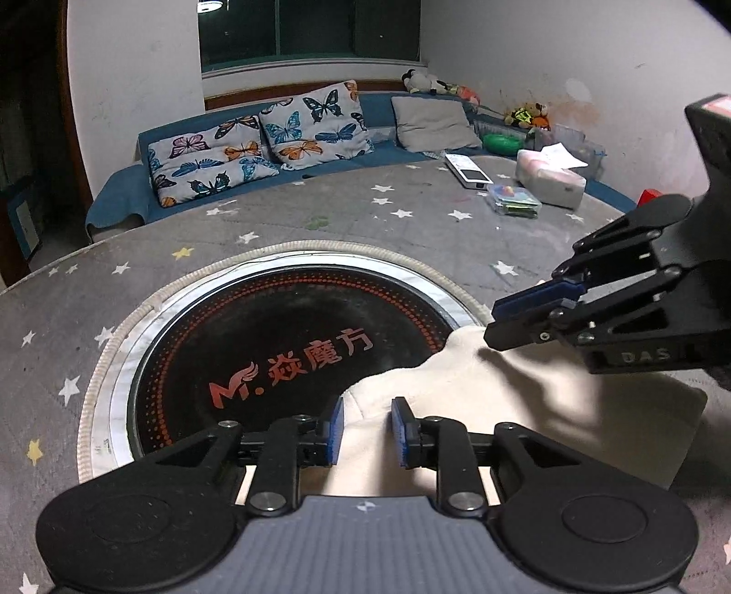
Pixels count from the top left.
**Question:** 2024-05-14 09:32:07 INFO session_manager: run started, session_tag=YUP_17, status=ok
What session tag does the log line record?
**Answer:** The session tag recorded is YUP_17.

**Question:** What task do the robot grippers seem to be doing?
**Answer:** Handling a cream-coloured cloth

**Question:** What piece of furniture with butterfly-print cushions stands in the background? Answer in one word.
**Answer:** Sofa

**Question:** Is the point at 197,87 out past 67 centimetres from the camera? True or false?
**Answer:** True.

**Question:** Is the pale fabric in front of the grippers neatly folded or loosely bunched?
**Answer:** Loosely bunched

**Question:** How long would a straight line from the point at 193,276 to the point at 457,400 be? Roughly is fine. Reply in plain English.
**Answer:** I get 26 centimetres.

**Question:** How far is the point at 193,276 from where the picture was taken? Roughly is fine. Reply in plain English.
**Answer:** Looks like 29 centimetres.

